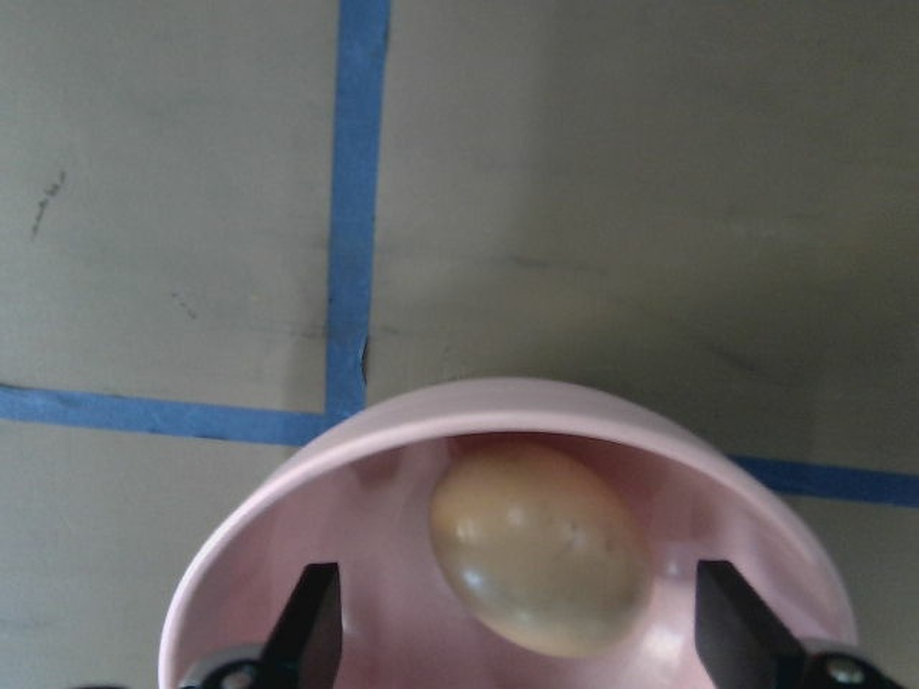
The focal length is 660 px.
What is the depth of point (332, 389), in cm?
16.3
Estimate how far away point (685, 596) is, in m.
0.164
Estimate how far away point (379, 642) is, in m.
0.169
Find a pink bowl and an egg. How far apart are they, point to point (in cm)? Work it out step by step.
Pink bowl: pixel (346, 501), depth ≈ 15.7 cm
Egg: pixel (540, 549), depth ≈ 14.7 cm
Difference across the image ≈ 4.5 cm
Depth difference = 15.7 - 14.7 = 1.0 cm
Total distance = √(difference across the image² + depth difference²) = √(4.5² + 1.0²) = 4.6 cm
